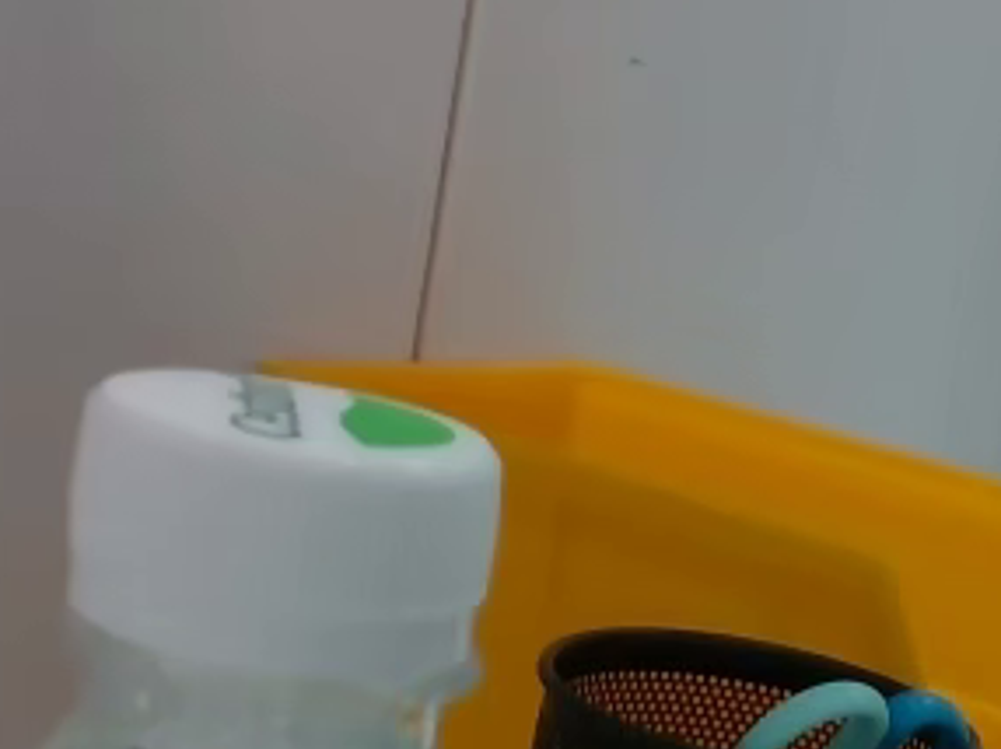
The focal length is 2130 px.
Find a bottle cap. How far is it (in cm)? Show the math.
Location: (271, 530)
Edge pixels: (70, 502), (490, 555)
Apparent span = sqrt((490 - 70)^2 + (555 - 502)^2) = 423 px
Actual span ≈ 3.1 cm
Distance = focal length * actual span / apparent span = 2130 * 3.1 / 423 = 15.6 cm
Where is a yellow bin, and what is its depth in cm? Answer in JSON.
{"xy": [666, 505], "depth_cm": 47.7}
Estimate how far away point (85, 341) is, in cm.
48.9
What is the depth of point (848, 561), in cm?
45.5
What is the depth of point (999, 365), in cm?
90.5
